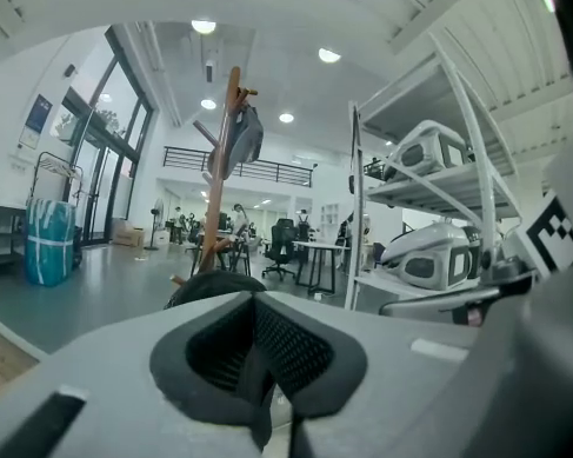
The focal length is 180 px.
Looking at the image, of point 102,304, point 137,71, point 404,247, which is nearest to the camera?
point 404,247

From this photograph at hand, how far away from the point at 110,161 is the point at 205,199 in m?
3.316

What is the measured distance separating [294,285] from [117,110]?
17.679 feet

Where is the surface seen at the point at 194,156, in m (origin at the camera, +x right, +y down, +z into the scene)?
(-3.181, -2.558, 5.346)

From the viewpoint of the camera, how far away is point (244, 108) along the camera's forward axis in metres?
0.426

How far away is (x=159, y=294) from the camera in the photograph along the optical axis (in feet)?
5.663

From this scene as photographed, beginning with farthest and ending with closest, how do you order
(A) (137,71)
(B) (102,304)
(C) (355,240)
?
1. (A) (137,71)
2. (B) (102,304)
3. (C) (355,240)

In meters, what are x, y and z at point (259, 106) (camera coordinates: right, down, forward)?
(-0.768, -4.027, 4.992)

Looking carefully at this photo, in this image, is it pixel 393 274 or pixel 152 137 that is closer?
pixel 393 274

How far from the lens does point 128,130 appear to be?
304.5cm

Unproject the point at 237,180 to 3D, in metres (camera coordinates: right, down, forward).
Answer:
(-1.699, -1.681, 5.848)

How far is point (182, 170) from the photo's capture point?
5.159 m

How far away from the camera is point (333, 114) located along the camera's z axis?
16.816ft

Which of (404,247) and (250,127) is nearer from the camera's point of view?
(250,127)

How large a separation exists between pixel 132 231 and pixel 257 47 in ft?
18.268

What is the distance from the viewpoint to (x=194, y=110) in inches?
186.62

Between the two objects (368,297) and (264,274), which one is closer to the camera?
(368,297)

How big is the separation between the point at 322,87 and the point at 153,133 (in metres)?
5.261

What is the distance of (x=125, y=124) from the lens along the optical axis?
9.328ft

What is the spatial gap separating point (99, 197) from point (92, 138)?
133.8cm

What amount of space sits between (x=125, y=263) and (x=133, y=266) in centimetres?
23.9

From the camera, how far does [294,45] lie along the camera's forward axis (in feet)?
9.568

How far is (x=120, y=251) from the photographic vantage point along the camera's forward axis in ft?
9.514
